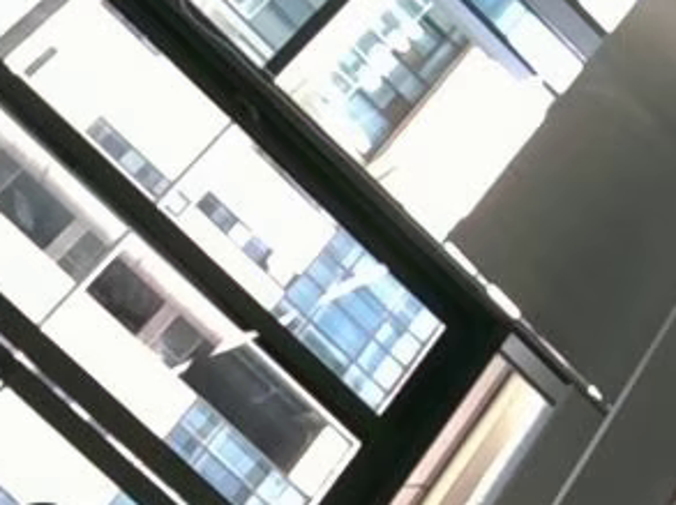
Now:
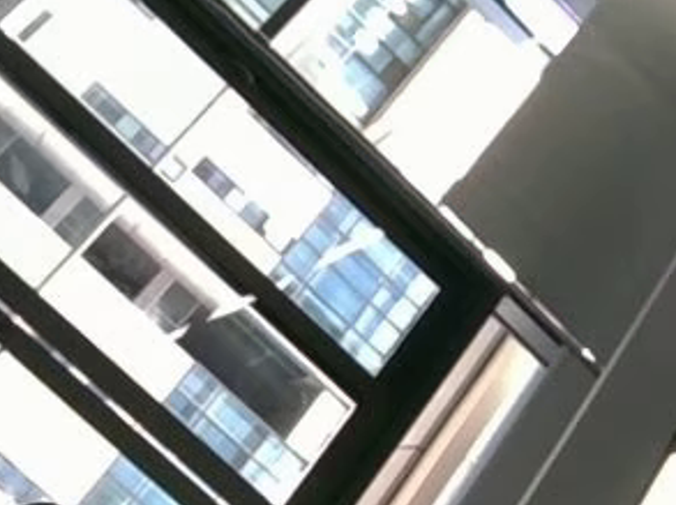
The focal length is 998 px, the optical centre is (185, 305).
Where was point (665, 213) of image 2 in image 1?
[671, 251]
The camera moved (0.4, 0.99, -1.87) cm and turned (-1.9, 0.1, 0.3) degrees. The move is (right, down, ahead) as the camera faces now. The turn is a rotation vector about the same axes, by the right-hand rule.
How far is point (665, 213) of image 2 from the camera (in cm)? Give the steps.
Same point in image 1: (671, 251)
Lens distortion: small
Corrected for the turn = (671, 251) rotated by (1.9, -0.1, -0.3) degrees = (670, 215)
Parallax in x = 670 - 665 = 5 px, too small to triangulate
Estimated depth ≈ 310.9 cm
